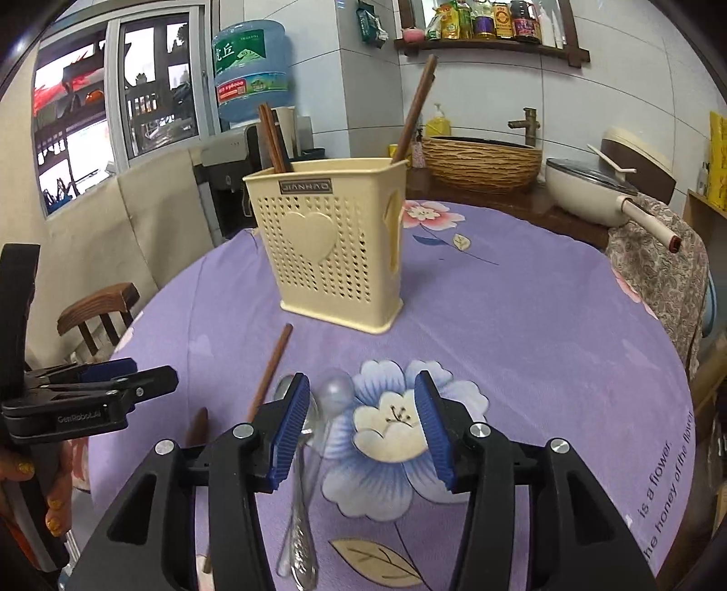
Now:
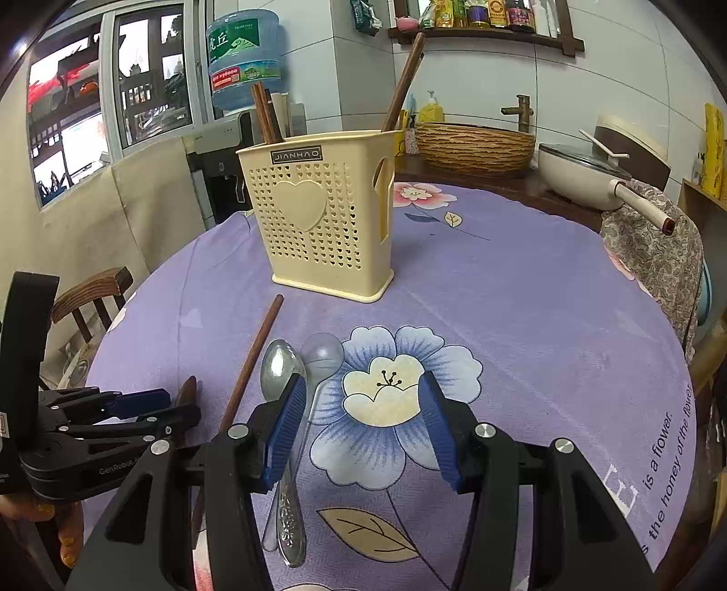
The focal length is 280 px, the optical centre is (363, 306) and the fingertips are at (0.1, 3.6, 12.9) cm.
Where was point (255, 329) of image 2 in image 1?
[265, 360]
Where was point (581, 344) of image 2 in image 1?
[587, 378]
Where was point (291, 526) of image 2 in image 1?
[304, 555]
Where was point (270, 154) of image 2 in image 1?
[278, 184]
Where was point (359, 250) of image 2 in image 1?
[369, 284]
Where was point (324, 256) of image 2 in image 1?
[334, 287]
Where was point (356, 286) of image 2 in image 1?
[366, 317]
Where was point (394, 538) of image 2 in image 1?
[401, 566]
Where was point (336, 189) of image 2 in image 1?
[346, 223]
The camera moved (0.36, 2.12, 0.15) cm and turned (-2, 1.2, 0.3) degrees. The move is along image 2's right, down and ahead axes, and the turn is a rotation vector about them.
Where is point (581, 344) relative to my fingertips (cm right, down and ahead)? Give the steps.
In image 1: (587, 378)
Lens distortion: too large to triangulate
Estimated depth ≈ 18.9 cm
Right of the camera ≈ 19.3 cm
Down from the camera ≈ 3.4 cm
From the fingertips = (right, down, depth) - fingertips = (19.3, 3.4, 18.9) - (0.1, 3.6, 12.9) = (19.2, -0.2, 6.0) cm
Between the fingers? no
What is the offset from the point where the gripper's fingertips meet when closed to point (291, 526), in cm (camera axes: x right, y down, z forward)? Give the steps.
In image 1: (304, 555)
Lens distortion: too large to triangulate
Estimated depth ≈ 11.3 cm
Right of the camera ≈ -3.9 cm
Down from the camera ≈ 11.9 cm
From the fingertips = (right, down, depth) - fingertips = (-3.9, 11.9, 11.3) - (0.1, 3.6, 12.9) = (-4.0, 8.3, -1.6) cm
Between the fingers? no
